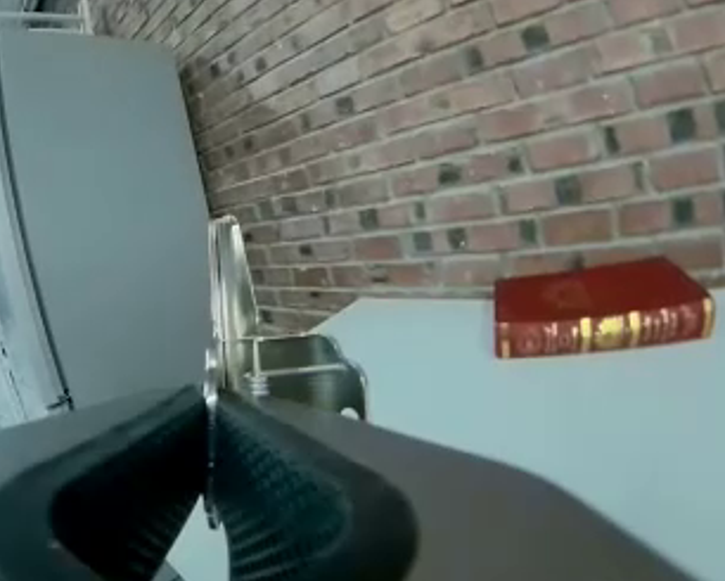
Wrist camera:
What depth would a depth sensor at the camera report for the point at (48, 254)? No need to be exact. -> about 19in
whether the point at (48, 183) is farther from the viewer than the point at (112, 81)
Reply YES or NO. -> NO
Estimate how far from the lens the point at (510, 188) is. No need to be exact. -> about 24in
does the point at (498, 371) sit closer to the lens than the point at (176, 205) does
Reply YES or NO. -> YES
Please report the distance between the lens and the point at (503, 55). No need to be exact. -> about 21in
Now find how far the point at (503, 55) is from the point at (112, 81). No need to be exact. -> about 32in
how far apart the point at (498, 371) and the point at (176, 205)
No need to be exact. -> about 30in
